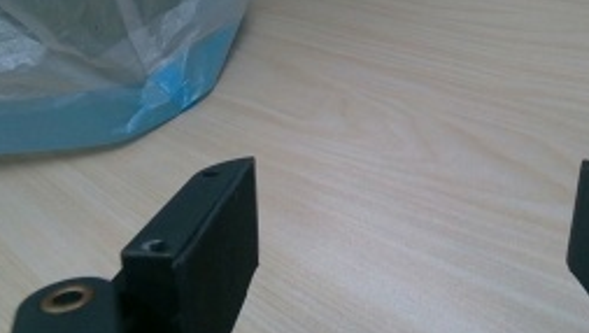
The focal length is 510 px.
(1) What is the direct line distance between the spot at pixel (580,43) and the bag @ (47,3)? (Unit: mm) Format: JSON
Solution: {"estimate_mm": 286}
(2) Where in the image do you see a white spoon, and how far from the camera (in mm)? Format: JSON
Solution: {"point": null, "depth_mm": null}
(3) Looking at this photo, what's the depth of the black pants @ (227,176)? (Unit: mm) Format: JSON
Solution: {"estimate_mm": null}
